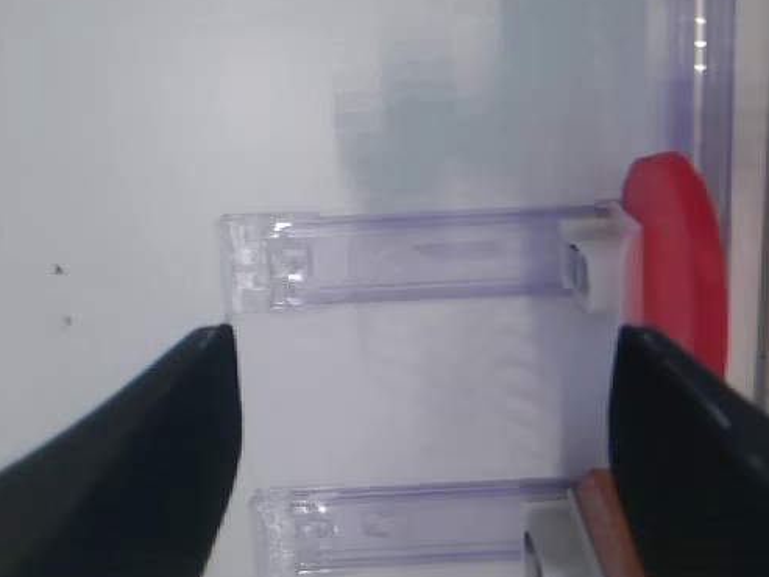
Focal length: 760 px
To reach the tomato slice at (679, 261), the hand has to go right.
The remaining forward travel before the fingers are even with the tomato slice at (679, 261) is 9.0 centimetres.
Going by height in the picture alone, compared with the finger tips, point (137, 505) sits lower.
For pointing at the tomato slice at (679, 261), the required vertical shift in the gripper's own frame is down.
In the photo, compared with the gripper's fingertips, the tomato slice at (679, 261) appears higher.
